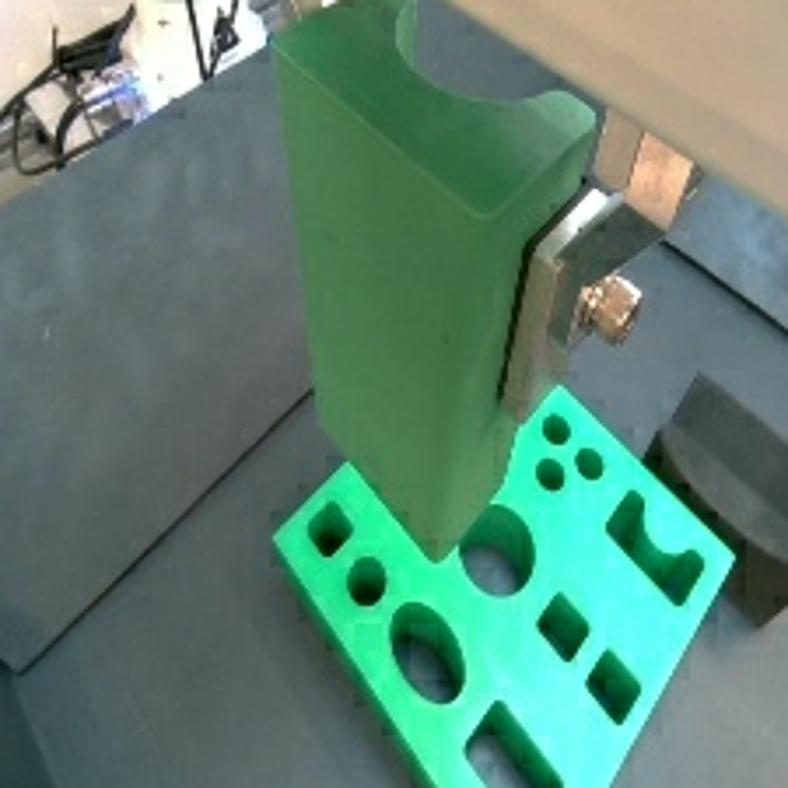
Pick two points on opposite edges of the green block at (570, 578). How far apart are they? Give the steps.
Real span: about 23.5 cm
Opposite edges: (380, 708), (678, 505)
Apparent span = sqrt((678 - 380)^2 + (708 - 505)^2) = 361 px
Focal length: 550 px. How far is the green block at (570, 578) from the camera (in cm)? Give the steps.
Distance = focal length * real span / apparent span = 550 * 23.5 / 361 = 35.8 cm
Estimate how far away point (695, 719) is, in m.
0.373
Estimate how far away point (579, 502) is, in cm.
39.2
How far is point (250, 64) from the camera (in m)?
0.731
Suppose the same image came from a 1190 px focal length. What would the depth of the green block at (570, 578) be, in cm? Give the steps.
Distance = focal length * real span / apparent span = 1190 * 23.5 / 361 = 77.5 cm
